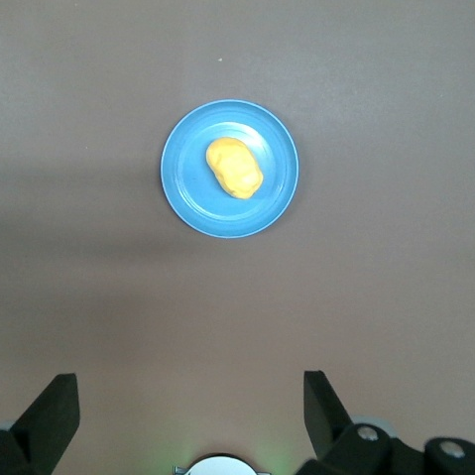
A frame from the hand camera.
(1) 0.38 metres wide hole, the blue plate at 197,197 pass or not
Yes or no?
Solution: yes
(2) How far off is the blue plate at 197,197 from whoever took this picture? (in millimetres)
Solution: About 574 millimetres.
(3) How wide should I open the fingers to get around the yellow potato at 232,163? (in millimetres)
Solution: Around 58 millimetres, I'd say.
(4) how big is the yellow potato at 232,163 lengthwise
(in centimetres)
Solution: I'd guess 8.8 centimetres.
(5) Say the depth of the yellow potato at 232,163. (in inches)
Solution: I'd estimate 20.3 inches.
